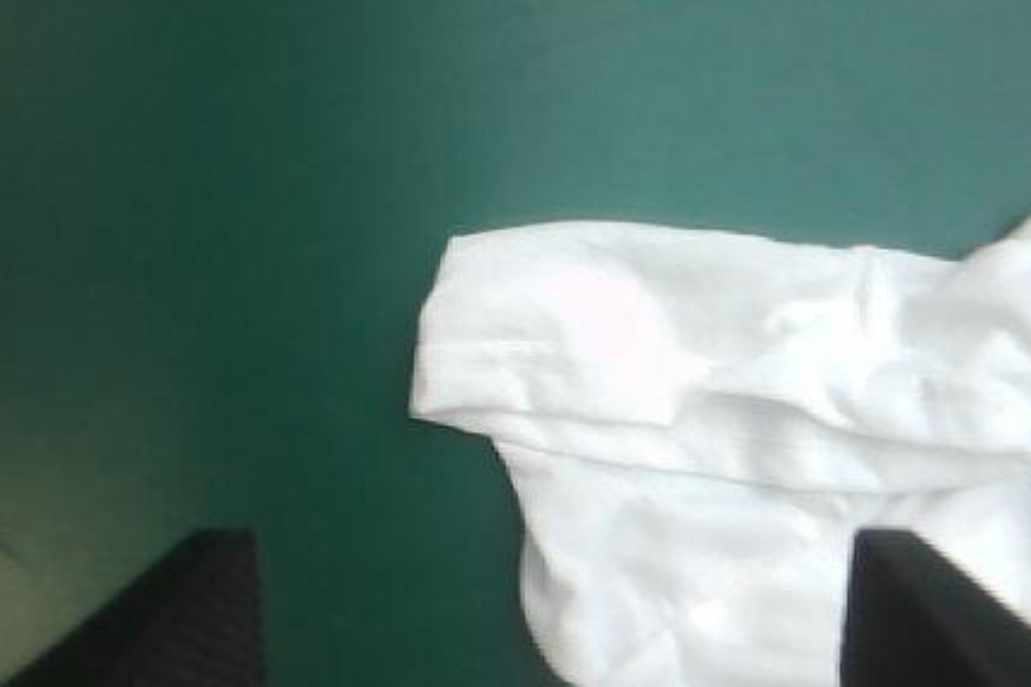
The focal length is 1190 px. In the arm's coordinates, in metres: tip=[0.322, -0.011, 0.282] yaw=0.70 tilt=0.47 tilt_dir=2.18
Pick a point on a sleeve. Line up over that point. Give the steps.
Sleeve: at (630, 344)
Going straight down, the gripper lands at: (523, 496)
Offset right in the image ≈ 0.031 m
Offset up in the image ≈ 0.041 m
Image right, in the arm's axes = (cos(yaw), sin(yaw)) = (cos(0.70), sin(0.70)) = (0.765, 0.644)
Image up, in the arm's axes = (-sin(yaw), cos(yaw)) = (-0.644, 0.765)
Move = offset right * image right + offset up * image up = 0.031 * (0.765, 0.644) + 0.041 * (-0.644, 0.765) = (-0.003, 0.051) m
Target = tip + move = (0.322, -0.011) + (-0.003, 0.051) = (0.319, 0.040) m
Distance to move = sqrt((-0.003)^2 + 0.051^2) = 0.051 m
Lined up before moving (within 0.02 m)? 0.051 >= 0.02, so no
